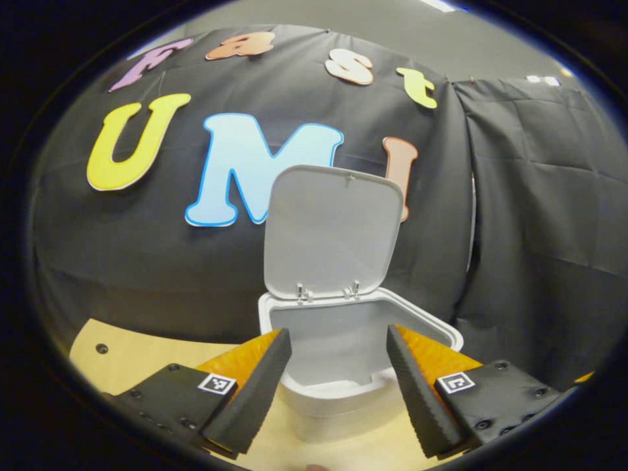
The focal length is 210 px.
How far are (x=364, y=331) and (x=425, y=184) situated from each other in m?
0.65

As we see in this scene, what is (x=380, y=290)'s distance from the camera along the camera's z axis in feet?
1.10

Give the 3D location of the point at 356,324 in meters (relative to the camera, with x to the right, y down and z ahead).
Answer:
(0.071, 0.177, 0.332)

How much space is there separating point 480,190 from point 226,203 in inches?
36.83

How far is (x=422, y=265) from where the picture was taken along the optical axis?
28.95 inches

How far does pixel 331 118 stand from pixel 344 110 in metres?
0.06

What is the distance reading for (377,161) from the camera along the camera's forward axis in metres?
0.61

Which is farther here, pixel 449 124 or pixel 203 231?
pixel 449 124

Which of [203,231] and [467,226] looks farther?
[467,226]

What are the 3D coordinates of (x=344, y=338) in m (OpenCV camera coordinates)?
(0.051, 0.210, 0.332)

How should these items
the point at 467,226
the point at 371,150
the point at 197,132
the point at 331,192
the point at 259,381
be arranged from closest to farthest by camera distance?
the point at 259,381
the point at 331,192
the point at 197,132
the point at 371,150
the point at 467,226

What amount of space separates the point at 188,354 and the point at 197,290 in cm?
22.1

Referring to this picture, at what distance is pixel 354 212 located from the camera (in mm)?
313

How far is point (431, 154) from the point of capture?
70.1cm

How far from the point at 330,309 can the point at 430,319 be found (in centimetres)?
15.4

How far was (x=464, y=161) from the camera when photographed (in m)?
0.70

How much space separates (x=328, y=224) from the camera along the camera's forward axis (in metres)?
0.30

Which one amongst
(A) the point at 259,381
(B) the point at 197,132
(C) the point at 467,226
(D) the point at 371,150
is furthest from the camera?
(C) the point at 467,226

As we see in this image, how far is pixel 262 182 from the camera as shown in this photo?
491 millimetres

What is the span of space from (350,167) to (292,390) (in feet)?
1.97

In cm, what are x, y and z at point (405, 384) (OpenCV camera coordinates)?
(4.6, 9.0, 7.6)

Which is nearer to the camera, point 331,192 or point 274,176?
point 331,192

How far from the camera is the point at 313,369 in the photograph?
317 mm
